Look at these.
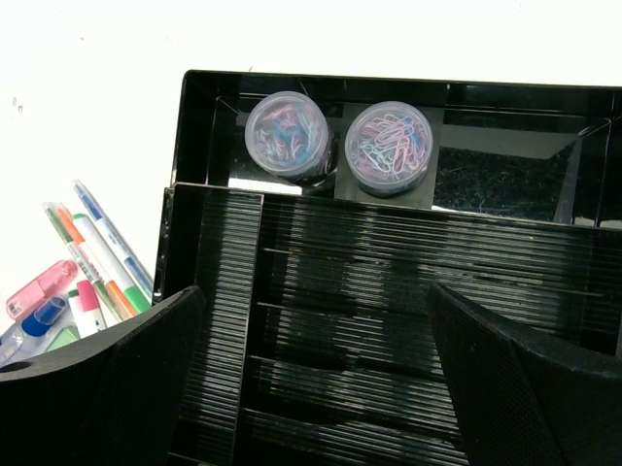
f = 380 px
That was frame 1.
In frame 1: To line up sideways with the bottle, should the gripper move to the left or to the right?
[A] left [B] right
A

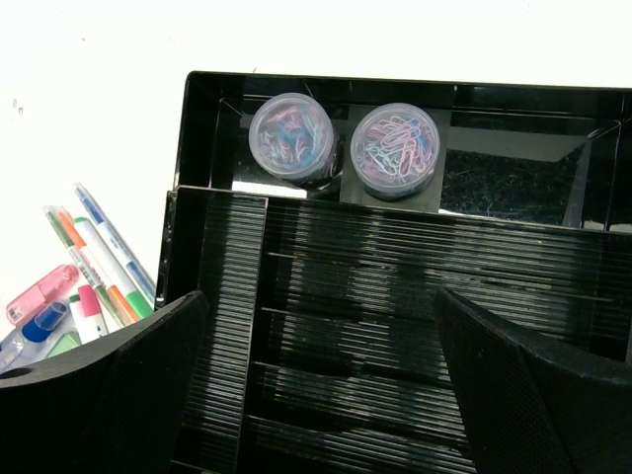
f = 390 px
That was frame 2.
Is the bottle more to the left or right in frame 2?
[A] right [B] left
B

